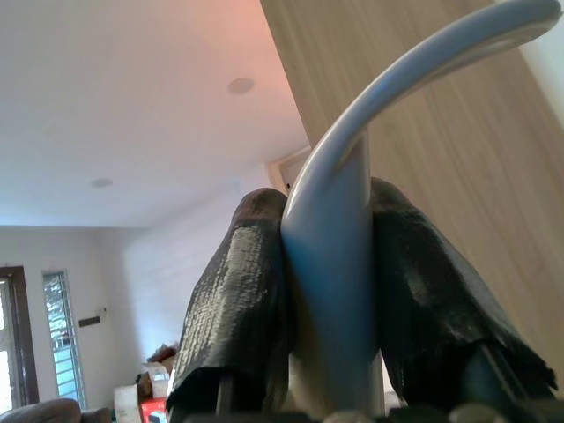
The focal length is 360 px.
How far away from the viewer does the spot at (x=345, y=225) sit, in mm? Roughly is fine. Write numbers in words.
Sixty-seven millimetres
Camera-wise, the spot at (x=428, y=107) or the spot at (x=206, y=271), which is closer?
The spot at (x=206, y=271)
Depth estimate for the spot at (x=494, y=227), please. Answer in mm. Roughly is fine. Write numbers in words.
Six hundred sixty-seven millimetres
Say which is more distant from the camera: the spot at (x=312, y=63) or the spot at (x=250, y=230).
The spot at (x=312, y=63)
What's the length of the vector from the spot at (x=312, y=63) to the spot at (x=345, y=225), in mm? Roughly is fine. Write numbers in words.
Eight hundred eighty-seven millimetres
Does the spot at (x=307, y=181) lie beyond 44 millimetres of the camera? (Y/N)
Y
